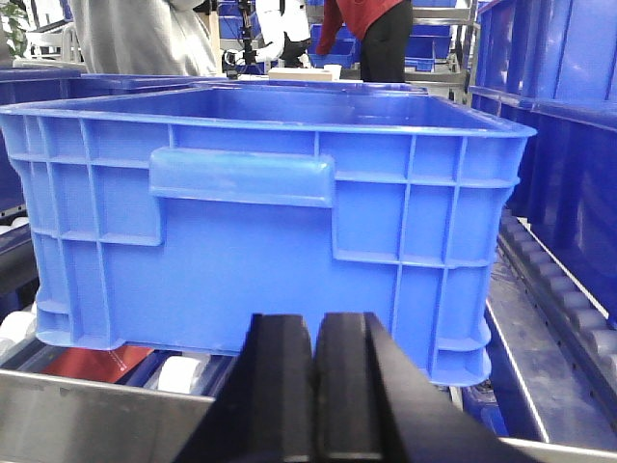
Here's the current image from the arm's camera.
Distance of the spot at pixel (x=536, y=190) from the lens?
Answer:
599 mm.
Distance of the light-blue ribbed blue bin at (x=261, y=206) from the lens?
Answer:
275 mm.
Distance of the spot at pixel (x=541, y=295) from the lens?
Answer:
477 mm.
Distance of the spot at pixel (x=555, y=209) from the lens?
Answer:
532 mm.
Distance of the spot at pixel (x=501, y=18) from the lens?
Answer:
787 mm.
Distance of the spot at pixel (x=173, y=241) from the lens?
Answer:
292 mm.
